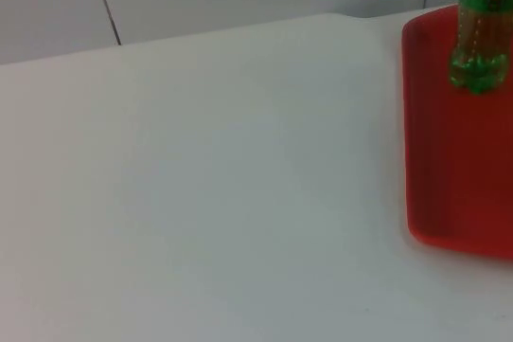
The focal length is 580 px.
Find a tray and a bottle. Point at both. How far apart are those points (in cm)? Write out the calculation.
Tray: at (505, 164), depth ≈ 55.2 cm
Bottle: at (488, 16), depth ≈ 55.2 cm
Difference across the image ≈ 14.0 cm
Depth difference = 55.2 − 55.2 = 0.0 cm
Total distance = √(difference across the image² + depth difference²) = √(14.0² + 0.0²) = 14.0 cm
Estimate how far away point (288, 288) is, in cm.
47.5
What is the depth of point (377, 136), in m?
0.589
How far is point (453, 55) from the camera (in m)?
0.615
